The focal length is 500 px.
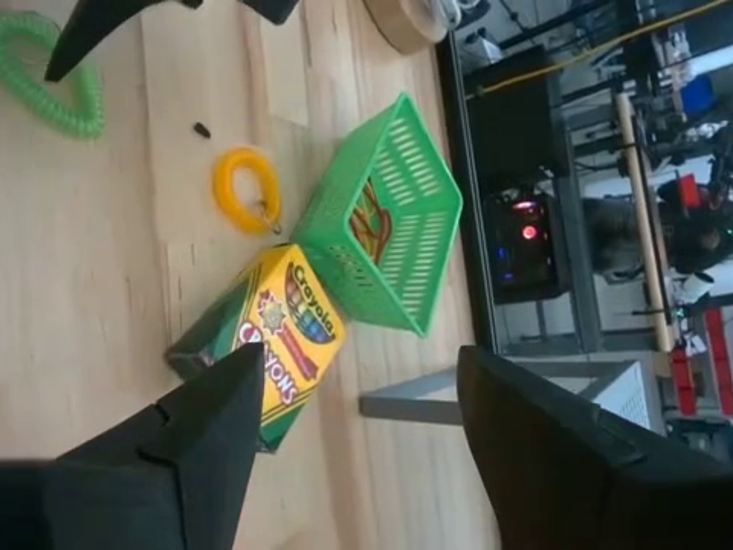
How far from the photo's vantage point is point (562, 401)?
0.265ft

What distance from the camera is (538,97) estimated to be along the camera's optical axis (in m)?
2.346

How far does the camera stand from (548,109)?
7.635 ft

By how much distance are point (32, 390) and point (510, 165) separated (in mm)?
2417

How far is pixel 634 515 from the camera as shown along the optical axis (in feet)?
0.194

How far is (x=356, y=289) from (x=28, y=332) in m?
0.195

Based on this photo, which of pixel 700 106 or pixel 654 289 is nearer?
pixel 654 289

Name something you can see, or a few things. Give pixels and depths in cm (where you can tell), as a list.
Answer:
- green tray [385, 214]: 42.8 cm
- orange loop band [248, 190]

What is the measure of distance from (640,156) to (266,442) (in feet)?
8.735

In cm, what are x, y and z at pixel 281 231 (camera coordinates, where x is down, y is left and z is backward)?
(-2.9, 5.6, -32.4)

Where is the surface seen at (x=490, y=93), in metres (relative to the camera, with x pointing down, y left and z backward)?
(-0.870, -0.592, -2.440)

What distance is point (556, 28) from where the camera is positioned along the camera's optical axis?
3.150m

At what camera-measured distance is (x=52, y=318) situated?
7.79 inches

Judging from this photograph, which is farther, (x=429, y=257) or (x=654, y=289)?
(x=654, y=289)

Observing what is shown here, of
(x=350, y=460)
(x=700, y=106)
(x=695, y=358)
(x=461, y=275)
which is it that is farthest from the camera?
(x=695, y=358)

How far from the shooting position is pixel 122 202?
23.2 cm

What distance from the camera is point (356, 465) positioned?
0.355m

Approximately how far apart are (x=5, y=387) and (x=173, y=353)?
73 millimetres
